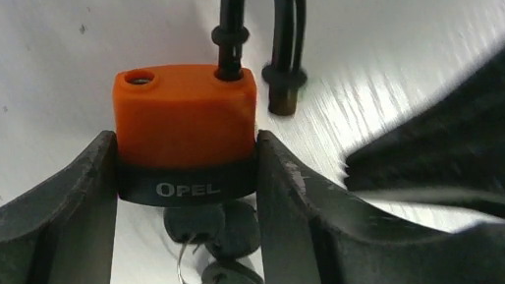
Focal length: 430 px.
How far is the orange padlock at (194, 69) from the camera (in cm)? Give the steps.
Physical span ≈ 5.1 cm
Edge pixels: (126, 70), (300, 68)
Apparent span = √((300 − 126)² + (70 − 68)²) = 174 px
Distance from the camera = focal length × physical span ÷ apparent span = 430 × 5.1 ÷ 174 = 12.6 cm
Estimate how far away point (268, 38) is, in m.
0.146
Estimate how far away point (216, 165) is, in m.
0.127
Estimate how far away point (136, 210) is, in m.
0.162
